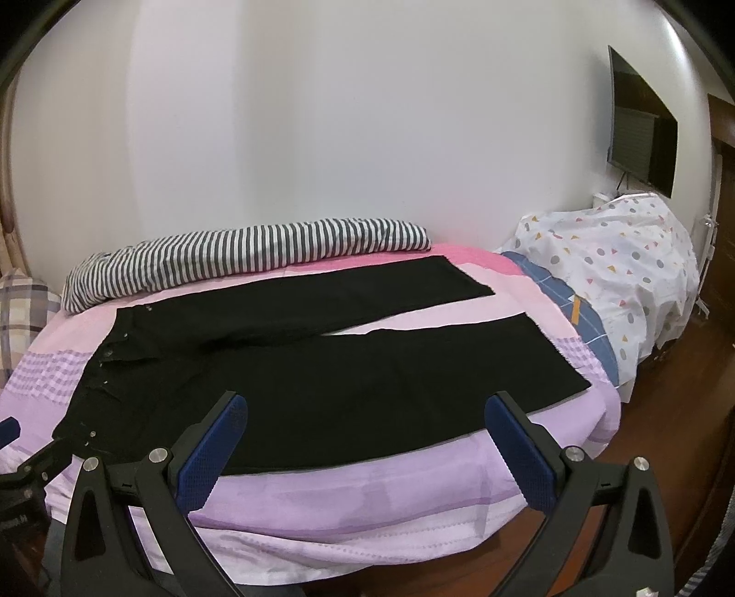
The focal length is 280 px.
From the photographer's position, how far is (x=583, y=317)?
522 millimetres

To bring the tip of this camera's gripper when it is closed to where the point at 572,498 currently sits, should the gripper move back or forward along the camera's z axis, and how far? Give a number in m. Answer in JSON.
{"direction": "back", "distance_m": 0.085}

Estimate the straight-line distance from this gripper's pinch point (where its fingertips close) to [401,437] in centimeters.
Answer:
17.0

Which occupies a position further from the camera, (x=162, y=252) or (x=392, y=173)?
(x=392, y=173)

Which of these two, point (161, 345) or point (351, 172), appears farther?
point (351, 172)

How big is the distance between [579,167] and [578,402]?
976 millimetres

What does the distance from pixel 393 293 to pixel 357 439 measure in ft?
0.991

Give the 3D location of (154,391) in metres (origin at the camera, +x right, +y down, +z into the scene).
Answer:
(-0.281, 0.104, 0.285)

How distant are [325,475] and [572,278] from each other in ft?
2.473

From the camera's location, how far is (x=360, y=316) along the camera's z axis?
1.484 feet

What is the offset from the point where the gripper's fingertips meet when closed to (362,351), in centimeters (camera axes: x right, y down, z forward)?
(-0.7, 1.6, 24.9)

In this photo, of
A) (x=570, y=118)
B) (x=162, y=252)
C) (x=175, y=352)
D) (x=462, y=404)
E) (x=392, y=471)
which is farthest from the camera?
(x=570, y=118)

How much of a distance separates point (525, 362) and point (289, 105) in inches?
28.58

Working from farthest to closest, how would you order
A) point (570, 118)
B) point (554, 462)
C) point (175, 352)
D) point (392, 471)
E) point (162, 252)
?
point (570, 118), point (162, 252), point (175, 352), point (392, 471), point (554, 462)

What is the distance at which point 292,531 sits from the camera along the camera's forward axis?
7.25 inches

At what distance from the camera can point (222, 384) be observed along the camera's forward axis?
0.315 m

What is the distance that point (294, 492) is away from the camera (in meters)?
0.212

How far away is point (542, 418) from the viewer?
0.914ft

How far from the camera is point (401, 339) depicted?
1.316 ft

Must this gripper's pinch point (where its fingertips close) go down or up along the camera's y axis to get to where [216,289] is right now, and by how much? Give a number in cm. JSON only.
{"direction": "up", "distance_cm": 8.3}

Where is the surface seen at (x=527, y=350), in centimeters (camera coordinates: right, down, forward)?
(24.1, 5.7, 37.4)

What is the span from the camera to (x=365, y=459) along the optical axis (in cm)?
24.7

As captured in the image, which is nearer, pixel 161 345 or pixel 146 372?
pixel 146 372

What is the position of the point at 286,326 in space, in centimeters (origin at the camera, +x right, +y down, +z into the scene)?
(-12.1, 2.1, 41.8)

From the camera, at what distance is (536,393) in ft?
1.006

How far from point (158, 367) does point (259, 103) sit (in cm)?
61.4

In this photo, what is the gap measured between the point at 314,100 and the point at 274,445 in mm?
707
